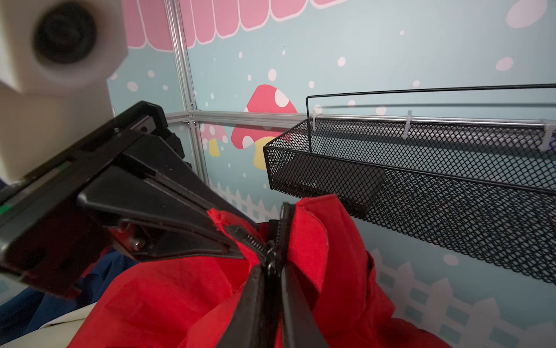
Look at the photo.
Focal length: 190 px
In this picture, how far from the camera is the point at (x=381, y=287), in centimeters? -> 46.9 centimetres
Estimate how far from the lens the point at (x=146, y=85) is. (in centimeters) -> 63.6 centimetres
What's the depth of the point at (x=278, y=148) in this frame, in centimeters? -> 30.7 centimetres
